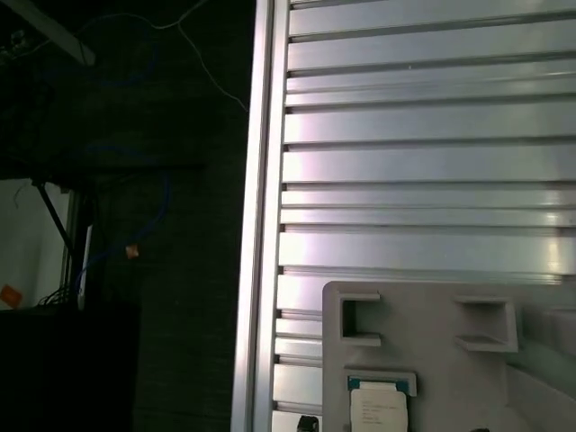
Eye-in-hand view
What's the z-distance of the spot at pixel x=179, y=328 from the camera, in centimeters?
125.1 cm
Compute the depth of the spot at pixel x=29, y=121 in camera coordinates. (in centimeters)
136.0 cm
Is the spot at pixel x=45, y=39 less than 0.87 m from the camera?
no
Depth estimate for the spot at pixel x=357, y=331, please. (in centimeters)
31.7 cm
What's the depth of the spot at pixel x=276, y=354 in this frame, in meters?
0.322 m
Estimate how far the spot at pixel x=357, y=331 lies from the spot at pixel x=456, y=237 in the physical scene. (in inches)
4.8 in
